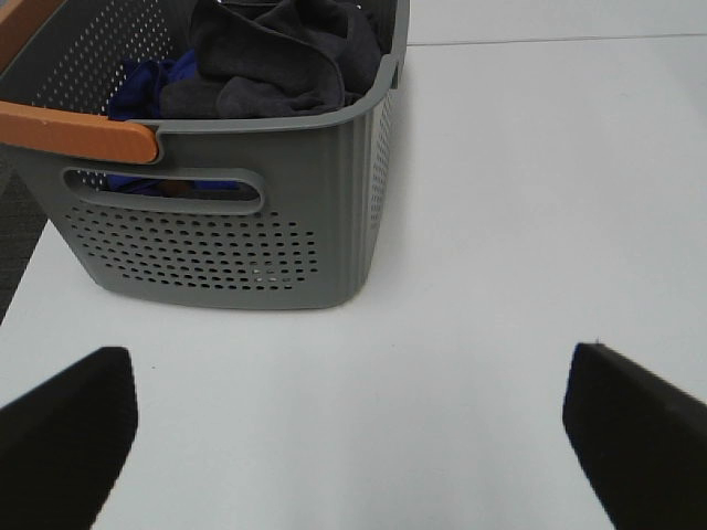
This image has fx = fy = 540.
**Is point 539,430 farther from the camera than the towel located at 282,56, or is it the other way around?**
The towel located at 282,56.

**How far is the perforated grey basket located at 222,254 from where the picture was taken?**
~37.7 centimetres.

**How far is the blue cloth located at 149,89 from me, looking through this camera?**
~51.6 centimetres.

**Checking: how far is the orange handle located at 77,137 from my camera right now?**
~29.4 centimetres.

